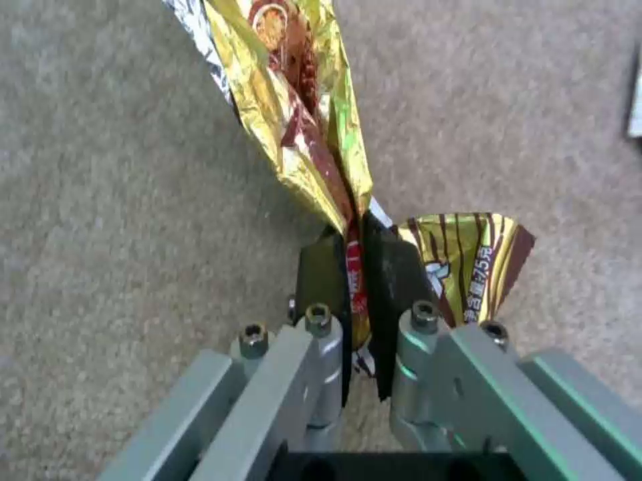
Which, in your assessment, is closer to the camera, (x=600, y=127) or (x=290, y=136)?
(x=290, y=136)

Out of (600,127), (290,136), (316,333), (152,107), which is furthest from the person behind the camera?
(600,127)

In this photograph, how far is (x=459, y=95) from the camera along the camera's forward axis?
0.179 meters

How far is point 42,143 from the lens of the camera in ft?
0.428

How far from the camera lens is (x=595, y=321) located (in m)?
0.171

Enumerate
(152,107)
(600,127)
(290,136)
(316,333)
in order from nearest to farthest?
(316,333)
(290,136)
(152,107)
(600,127)

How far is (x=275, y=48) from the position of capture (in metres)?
0.126

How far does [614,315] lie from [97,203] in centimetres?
25.6

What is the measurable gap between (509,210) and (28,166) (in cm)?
22.1

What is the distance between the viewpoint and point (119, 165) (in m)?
0.135

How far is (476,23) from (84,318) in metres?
0.228

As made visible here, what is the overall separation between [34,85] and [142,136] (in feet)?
0.146

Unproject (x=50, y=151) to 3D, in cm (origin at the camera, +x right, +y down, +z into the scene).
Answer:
(-10.9, -2.7, 13.0)

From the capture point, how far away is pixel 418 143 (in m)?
0.168

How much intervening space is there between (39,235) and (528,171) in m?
0.232

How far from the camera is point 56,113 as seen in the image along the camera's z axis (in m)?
0.133

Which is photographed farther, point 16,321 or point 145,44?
point 145,44

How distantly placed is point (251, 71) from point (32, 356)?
4.34 inches

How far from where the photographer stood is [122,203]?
13.2 cm

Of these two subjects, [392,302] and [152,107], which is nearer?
[392,302]

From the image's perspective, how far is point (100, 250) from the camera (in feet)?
0.419

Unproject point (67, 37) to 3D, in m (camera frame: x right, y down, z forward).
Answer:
(-0.110, -0.066, 0.140)

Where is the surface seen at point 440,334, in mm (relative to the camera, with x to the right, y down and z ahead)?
(31, 18, 85)
